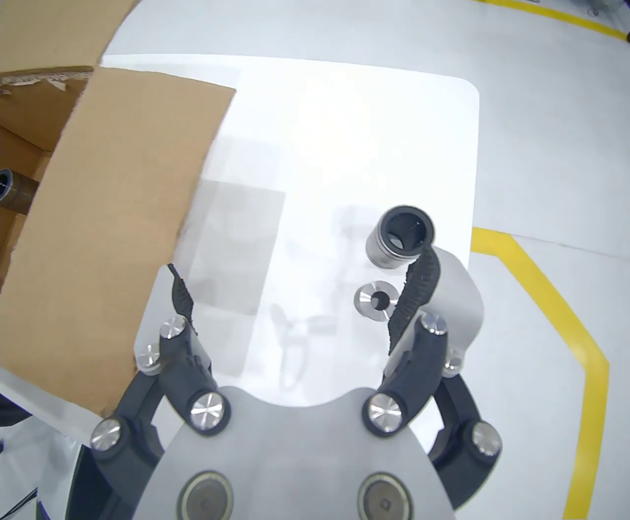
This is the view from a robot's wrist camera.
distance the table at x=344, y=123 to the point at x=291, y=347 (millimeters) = 298
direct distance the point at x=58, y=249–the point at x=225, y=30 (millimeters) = 1802
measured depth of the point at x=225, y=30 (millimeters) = 1333
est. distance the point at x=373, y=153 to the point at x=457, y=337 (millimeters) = 272
